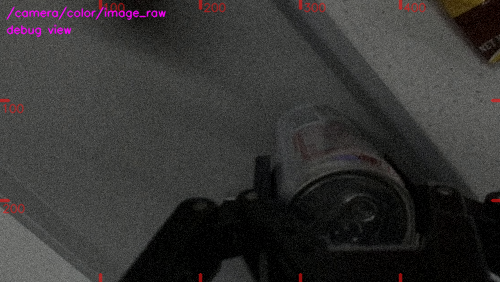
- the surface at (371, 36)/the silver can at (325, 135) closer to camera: silver can at (325, 135)
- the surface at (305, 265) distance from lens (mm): 81
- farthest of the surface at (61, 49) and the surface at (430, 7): surface at (61, 49)
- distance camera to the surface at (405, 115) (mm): 209
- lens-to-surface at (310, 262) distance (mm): 82
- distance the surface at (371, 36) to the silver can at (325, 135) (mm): 91
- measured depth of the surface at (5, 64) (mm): 251
